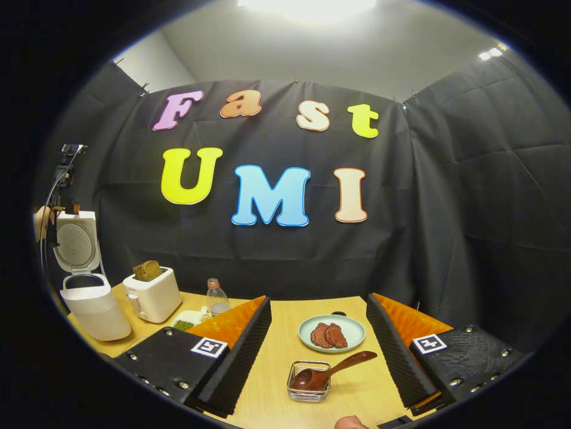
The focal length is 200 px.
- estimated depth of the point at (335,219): 88.8 cm.
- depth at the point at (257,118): 91.5 cm.
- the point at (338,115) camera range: 95.7 cm.
